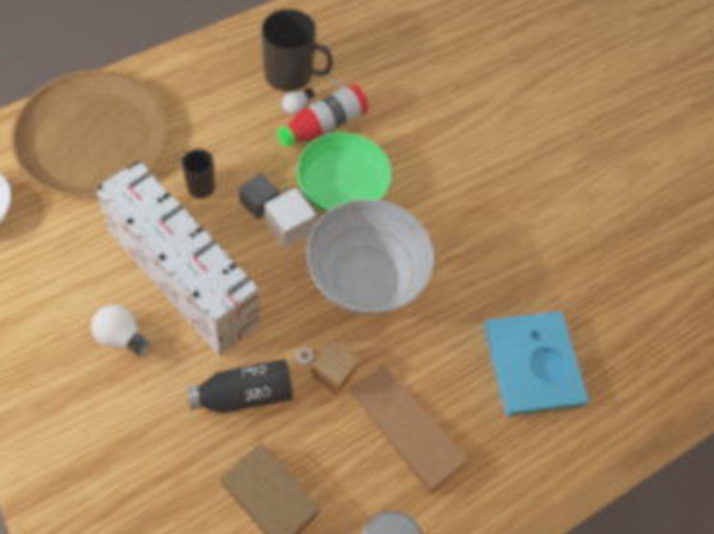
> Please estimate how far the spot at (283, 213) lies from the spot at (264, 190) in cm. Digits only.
5
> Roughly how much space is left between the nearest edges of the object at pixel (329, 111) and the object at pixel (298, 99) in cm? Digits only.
1
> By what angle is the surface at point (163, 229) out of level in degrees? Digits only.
0
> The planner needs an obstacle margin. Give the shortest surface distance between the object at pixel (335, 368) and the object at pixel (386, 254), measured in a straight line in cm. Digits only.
4
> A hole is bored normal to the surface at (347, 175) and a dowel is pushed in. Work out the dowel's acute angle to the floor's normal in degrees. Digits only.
0
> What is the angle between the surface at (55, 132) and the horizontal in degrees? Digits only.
0
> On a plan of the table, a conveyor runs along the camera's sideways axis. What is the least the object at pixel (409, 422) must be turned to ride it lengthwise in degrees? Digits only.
52
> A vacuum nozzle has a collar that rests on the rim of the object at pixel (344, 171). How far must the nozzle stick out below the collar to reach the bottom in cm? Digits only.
3
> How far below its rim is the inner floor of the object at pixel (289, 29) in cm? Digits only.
10
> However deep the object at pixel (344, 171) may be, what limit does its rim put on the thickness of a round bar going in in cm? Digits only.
13
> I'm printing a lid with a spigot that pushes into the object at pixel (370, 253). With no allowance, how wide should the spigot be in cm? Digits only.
16
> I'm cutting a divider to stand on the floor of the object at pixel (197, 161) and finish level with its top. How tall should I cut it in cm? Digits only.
6
